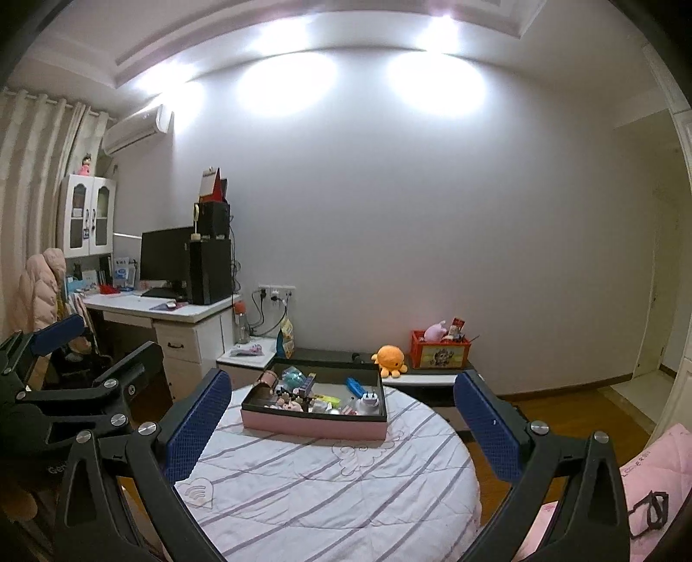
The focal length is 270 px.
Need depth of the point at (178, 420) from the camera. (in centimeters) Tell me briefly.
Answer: 8 cm, roughly.
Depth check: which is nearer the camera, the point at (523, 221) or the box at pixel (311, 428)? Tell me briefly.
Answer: The box at pixel (311, 428), by the look of it.
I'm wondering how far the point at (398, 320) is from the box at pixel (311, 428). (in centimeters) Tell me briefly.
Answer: About 120 cm.
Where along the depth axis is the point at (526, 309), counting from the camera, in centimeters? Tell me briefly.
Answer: Depth: 148 cm.
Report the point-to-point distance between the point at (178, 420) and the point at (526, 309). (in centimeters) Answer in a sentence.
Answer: It comes to 192 cm.
